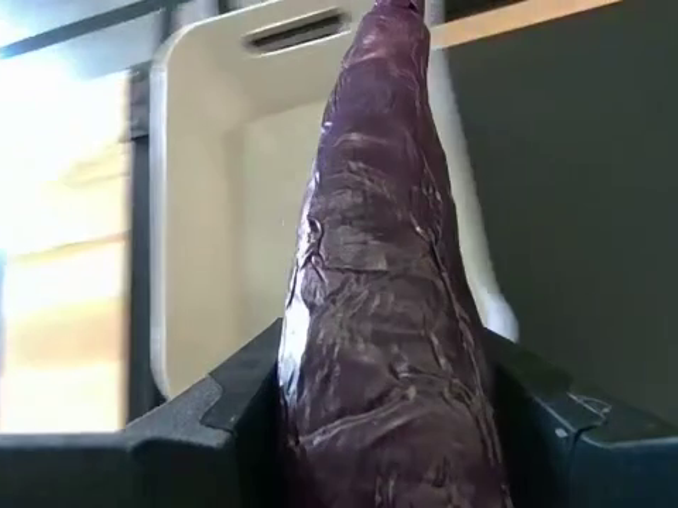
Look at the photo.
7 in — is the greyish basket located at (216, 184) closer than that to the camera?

No

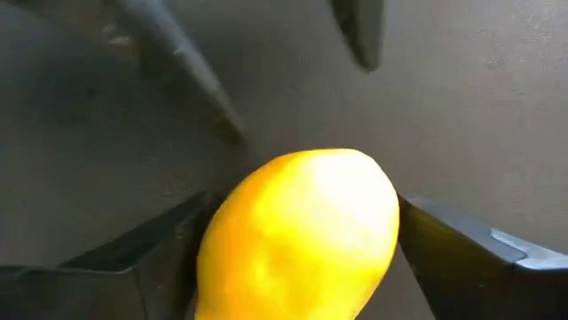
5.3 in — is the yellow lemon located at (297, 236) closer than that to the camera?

Yes

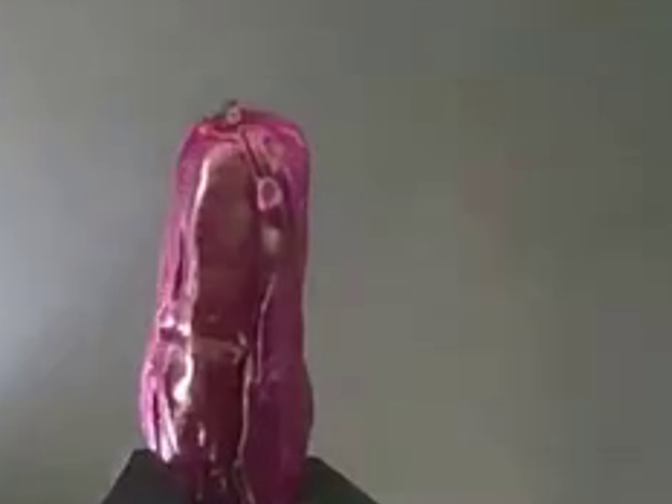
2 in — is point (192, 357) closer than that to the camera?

No

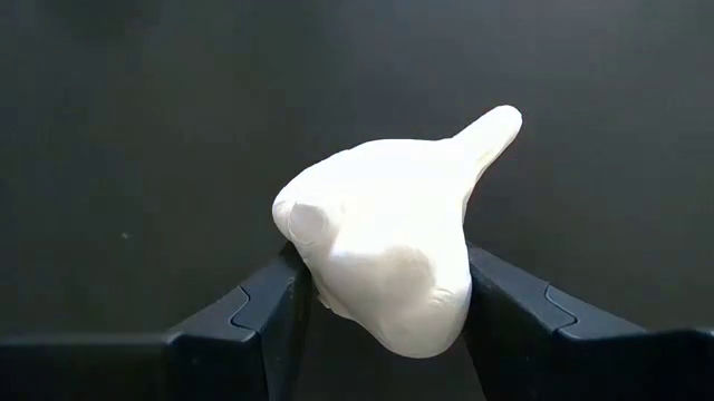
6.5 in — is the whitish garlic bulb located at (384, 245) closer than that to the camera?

Yes

